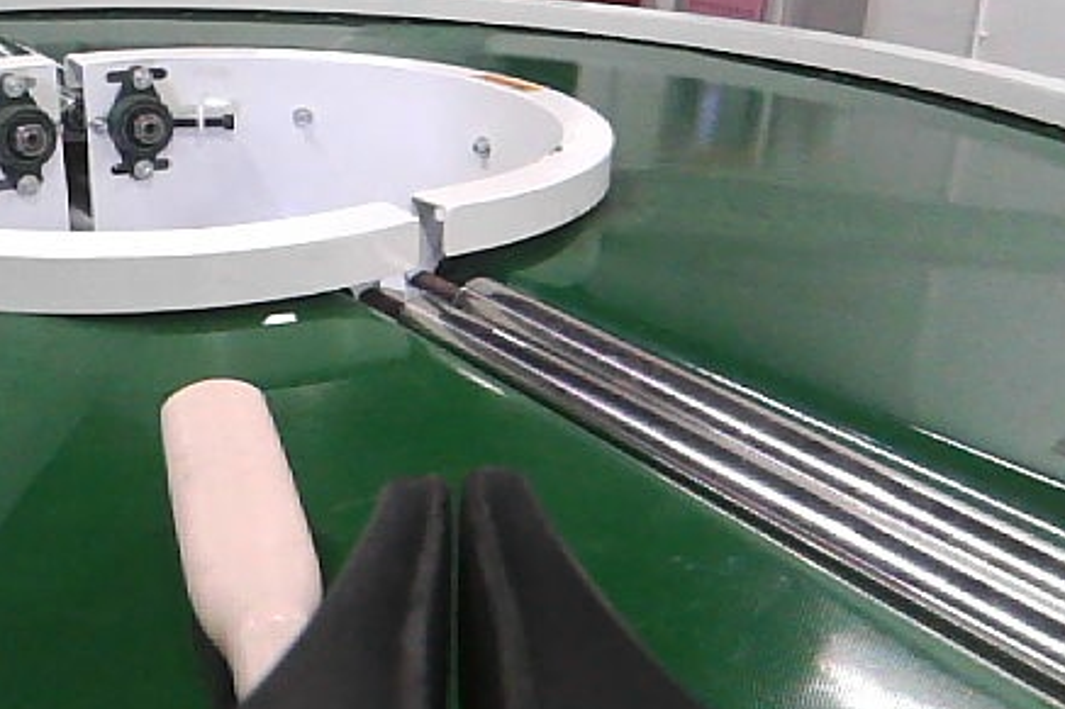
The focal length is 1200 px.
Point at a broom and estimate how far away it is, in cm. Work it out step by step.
Location: (242, 520)
Edges: (179, 550), (304, 519)
Size in pixels = √((304 − 179)² + (550 − 519)²) = 129 px
Actual size ≈ 3.8 cm
Distance = focal length × actual size / size in pixels = 1200 × 3.8 / 129 = 35.3 cm
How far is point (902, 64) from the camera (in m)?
1.35
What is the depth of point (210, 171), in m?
1.18
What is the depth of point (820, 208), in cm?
89.4
